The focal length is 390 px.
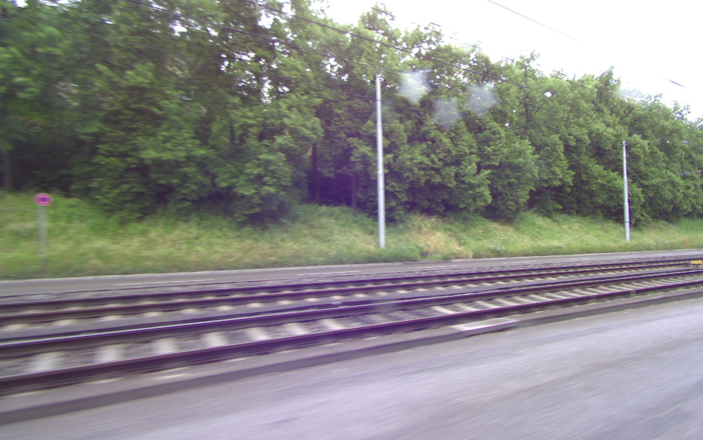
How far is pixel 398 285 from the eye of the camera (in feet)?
34.3

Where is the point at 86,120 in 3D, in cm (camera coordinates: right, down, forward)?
(-1255, -450, 1865)

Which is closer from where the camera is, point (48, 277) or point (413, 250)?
point (48, 277)

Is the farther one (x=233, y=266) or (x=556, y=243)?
(x=556, y=243)

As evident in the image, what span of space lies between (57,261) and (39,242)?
1804 millimetres

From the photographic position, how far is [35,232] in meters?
16.3

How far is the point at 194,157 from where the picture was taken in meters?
20.7

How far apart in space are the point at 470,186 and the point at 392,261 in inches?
450

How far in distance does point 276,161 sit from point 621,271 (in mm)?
15707

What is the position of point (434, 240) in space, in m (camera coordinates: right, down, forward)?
(5.58, 1.34, 26.27)

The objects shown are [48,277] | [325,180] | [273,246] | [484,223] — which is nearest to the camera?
[48,277]

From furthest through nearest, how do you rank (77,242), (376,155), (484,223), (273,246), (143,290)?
(484,223)
(376,155)
(273,246)
(77,242)
(143,290)

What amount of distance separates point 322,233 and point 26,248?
43.7ft

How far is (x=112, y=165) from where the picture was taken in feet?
62.6

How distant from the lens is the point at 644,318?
650 centimetres

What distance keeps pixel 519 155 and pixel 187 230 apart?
84.5 feet

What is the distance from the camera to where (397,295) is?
29.4ft

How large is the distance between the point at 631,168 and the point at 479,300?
169ft

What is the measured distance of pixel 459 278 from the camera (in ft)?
38.3

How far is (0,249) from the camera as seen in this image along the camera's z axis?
14503mm

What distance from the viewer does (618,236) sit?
124 ft

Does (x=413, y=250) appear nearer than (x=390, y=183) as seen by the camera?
Yes

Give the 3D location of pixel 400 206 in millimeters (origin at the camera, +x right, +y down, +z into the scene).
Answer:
(3711, -961, 29711)
